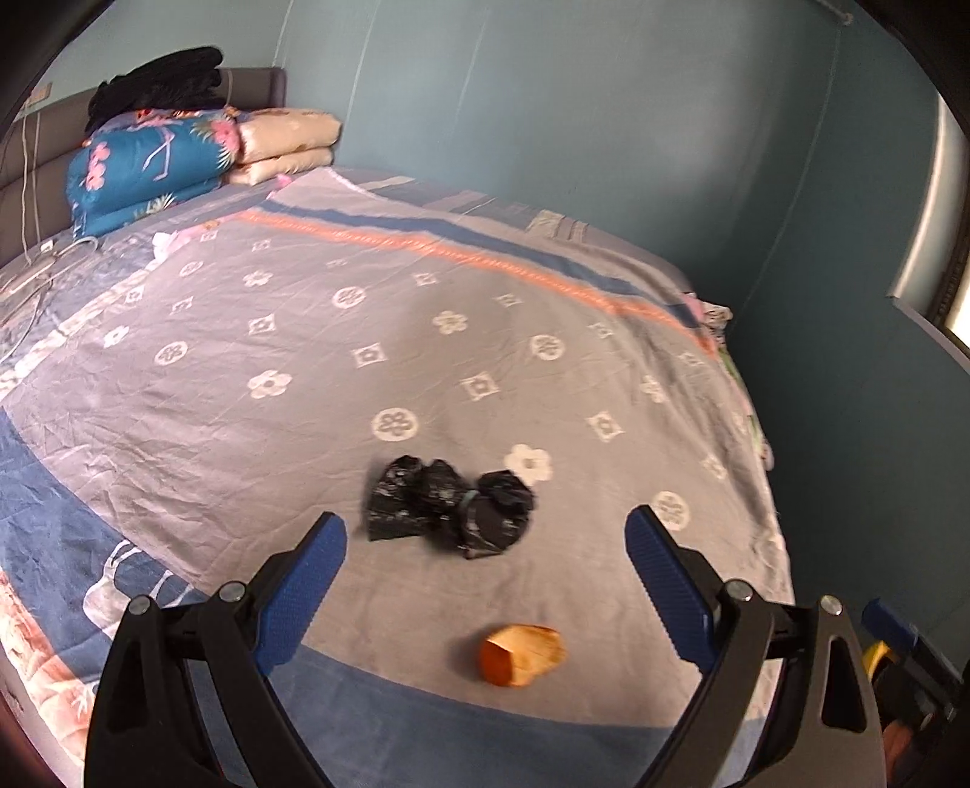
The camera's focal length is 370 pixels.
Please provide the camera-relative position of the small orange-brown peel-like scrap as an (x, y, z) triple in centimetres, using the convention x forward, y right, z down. (18.7, 1.3, 14.2)
